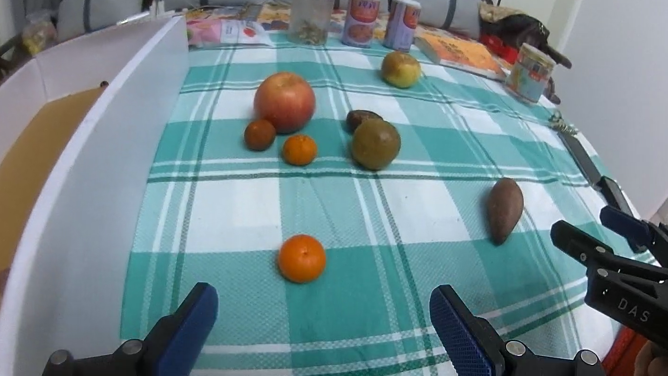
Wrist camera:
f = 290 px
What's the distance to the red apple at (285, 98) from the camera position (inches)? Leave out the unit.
10.8
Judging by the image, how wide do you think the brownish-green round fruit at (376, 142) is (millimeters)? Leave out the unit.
46
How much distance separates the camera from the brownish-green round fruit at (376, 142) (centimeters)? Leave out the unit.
25.9
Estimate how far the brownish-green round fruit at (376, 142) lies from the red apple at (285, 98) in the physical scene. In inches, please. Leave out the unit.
4.0
